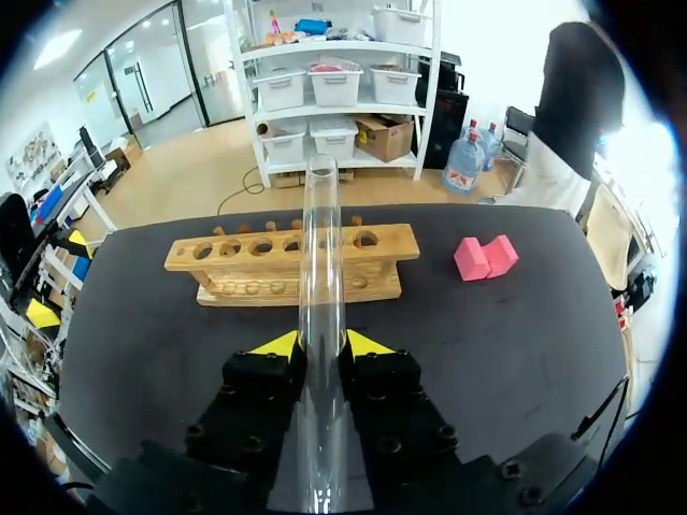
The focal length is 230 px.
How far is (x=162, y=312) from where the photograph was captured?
0.741 feet

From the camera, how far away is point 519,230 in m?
0.32

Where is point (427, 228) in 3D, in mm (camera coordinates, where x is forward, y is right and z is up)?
(318, 124, 42)

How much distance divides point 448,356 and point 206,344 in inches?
10.57

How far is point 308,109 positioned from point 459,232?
120.6 centimetres

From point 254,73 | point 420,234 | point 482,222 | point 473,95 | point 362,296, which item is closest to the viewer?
point 362,296

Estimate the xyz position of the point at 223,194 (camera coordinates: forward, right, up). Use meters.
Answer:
(1.560, -0.942, 0.497)

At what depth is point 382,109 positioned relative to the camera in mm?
1141

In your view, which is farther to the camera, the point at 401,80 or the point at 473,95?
the point at 473,95

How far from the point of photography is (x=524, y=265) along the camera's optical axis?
28.0 cm

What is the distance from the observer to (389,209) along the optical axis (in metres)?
0.34

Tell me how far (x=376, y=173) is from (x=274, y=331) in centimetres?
163.9

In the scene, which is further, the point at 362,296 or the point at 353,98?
the point at 353,98

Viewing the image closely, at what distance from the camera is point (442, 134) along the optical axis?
56.47 inches

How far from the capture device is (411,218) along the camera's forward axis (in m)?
0.33

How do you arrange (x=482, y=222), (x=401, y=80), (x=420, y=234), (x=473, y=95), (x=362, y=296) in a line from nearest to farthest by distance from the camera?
(x=362, y=296), (x=420, y=234), (x=482, y=222), (x=401, y=80), (x=473, y=95)

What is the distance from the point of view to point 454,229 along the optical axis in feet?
1.04

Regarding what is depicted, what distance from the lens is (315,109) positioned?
111.2 cm

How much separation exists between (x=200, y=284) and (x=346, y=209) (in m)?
0.23

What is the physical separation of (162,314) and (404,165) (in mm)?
1660

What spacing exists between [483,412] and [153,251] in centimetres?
51.6

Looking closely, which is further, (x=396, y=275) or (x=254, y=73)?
(x=254, y=73)

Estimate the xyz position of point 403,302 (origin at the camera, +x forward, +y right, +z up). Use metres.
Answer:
(0.250, 0.069, -0.052)
